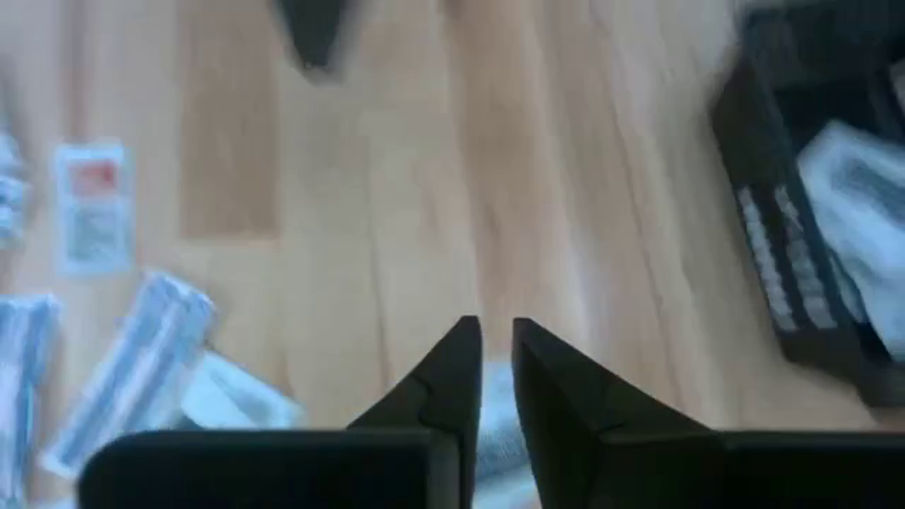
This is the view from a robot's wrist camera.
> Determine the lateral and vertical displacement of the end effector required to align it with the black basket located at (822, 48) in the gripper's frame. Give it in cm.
Right by 15.1 centimetres / up by 7.0 centimetres.
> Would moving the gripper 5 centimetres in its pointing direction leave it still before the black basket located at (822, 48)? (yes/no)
Yes.
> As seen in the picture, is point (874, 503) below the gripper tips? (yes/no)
Yes.
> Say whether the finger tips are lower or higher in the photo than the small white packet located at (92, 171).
Lower.
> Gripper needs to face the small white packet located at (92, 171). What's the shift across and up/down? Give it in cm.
Left by 17.8 centimetres / up by 1.7 centimetres.
